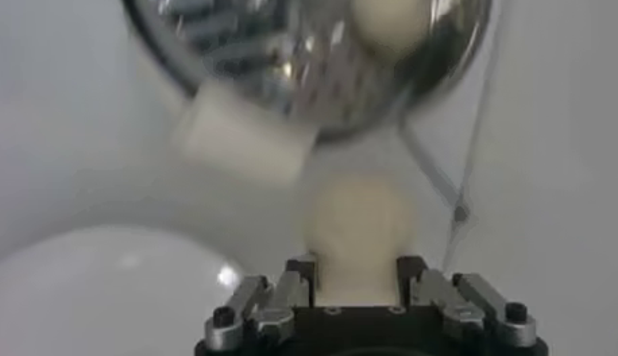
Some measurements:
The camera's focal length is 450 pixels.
From this vantage point, how far off is the surface at (x=517, y=270)?

I'd estimate 63.1 centimeters.

How far away does the surface at (x=3, y=124) sit from the point where this was shot?

Roughly 41.8 centimeters from the viewpoint.

Tell me which of the surface at (x=184, y=175) and the surface at (x=571, y=10) sits nearer to the lens.

Pretty sure it's the surface at (x=184, y=175).

the depth at the surface at (x=167, y=266)?

45.2 centimeters from the camera.

For this image, is the surface at (x=30, y=252) less than 20 centimeters away from the camera?

no

What's the depth of the surface at (x=190, y=333) in this frame?

Roughly 45.5 centimeters.

